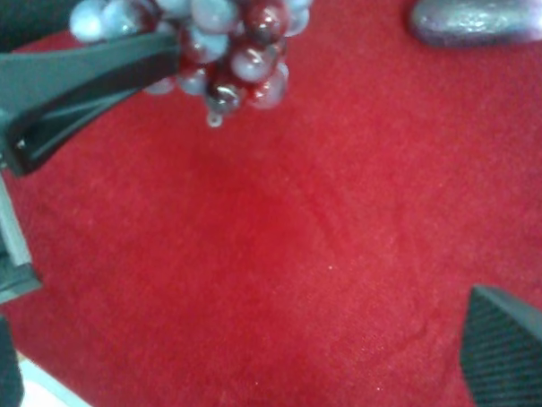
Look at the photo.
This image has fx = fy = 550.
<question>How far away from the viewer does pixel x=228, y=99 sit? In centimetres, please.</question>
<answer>About 22.9 cm</answer>
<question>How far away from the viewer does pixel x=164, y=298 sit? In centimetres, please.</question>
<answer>About 48.5 cm</answer>
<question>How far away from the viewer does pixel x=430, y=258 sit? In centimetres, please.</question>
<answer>About 44.9 cm</answer>
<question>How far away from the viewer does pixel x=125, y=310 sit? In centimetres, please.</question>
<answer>About 49.0 cm</answer>
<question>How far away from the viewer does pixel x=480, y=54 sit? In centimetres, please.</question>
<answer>About 46.2 cm</answer>
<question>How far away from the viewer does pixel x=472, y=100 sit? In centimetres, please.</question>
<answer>About 45.9 cm</answer>
